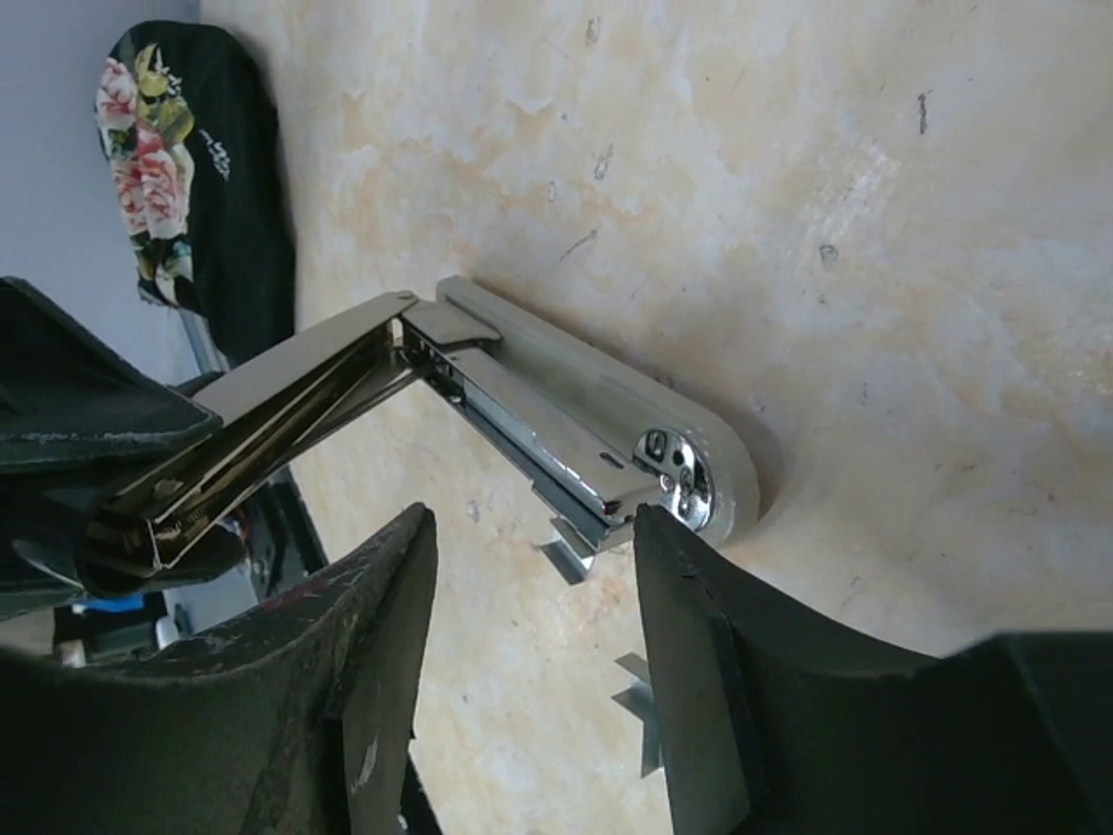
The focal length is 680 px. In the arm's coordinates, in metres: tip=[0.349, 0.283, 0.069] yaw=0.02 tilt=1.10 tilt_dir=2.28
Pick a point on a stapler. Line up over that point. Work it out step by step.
Stapler: at (604, 442)
Spot straight below the gripper: (599, 504)
Gap right in the picture ~ -0.013 m
Gap up in the picture ~ 0.012 m
Picture right, in the arm's axes = (cos(yaw), sin(yaw)) = (cos(0.02), sin(0.02)) = (1.000, 0.020)
Picture up, in the arm's axes = (-sin(yaw), cos(yaw)) = (-0.020, 1.000)
Move = gap right * picture right + gap up * picture up = -0.013 * (1.000, 0.020) + 0.012 * (-0.020, 1.000) = (-0.013, 0.012) m
New position = tip + move = (0.349, 0.283) + (-0.013, 0.012) = (0.336, 0.295) m
Distance to move = sqrt((-0.013)**2 + 0.012**2) = 0.018 m
Lined up already (within 0.02 m)? 0.018 < 0.02, so yes
